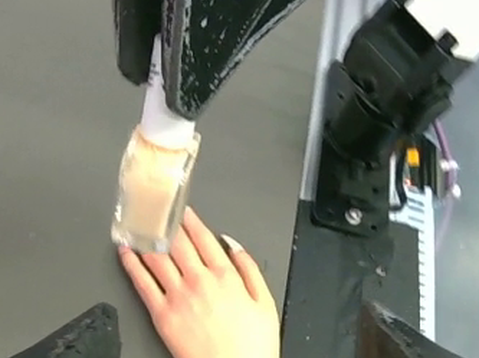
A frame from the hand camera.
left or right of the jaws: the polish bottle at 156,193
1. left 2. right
1. left
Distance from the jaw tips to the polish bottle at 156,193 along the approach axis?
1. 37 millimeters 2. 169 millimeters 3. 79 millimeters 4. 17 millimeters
1. 37 millimeters
